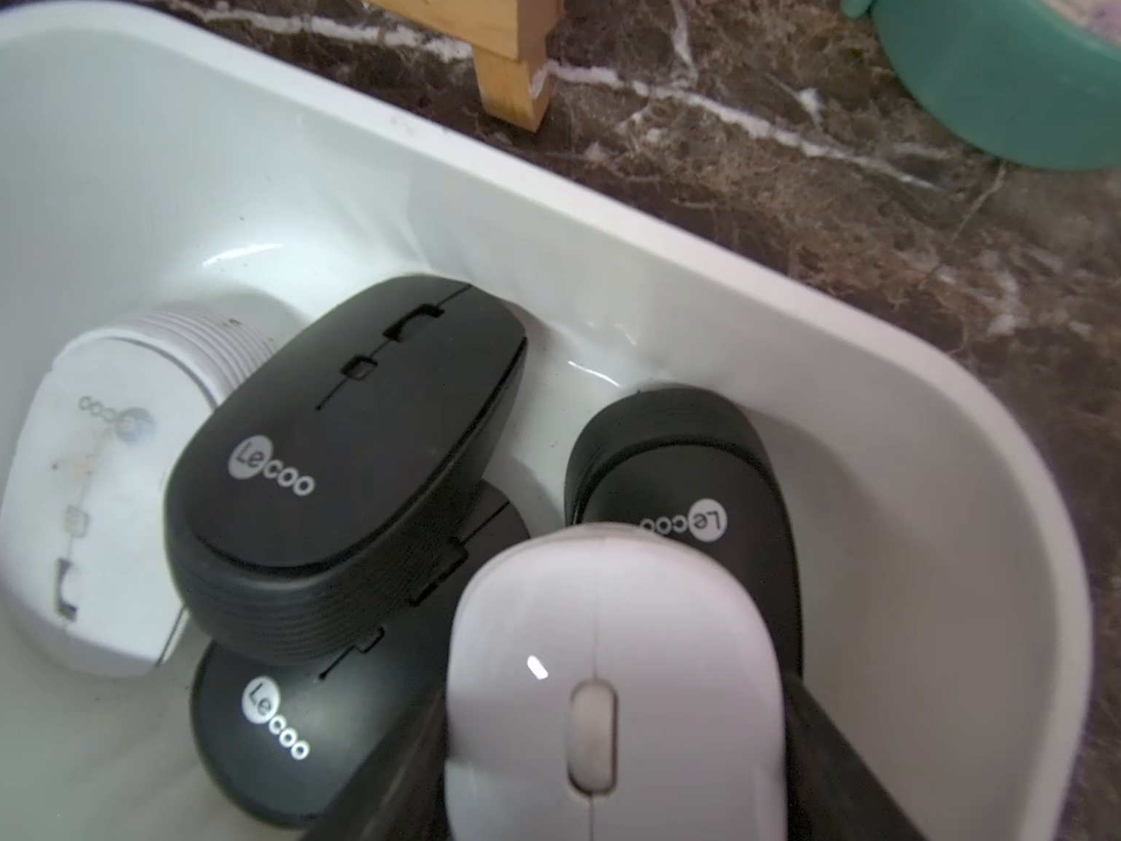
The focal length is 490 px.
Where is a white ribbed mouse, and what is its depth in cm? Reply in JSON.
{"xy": [86, 503], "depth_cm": 12.3}
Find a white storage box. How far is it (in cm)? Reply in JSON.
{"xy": [742, 290], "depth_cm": 8.9}
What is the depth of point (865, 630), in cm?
12.9
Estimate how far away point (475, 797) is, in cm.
7.4
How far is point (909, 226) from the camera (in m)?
0.158
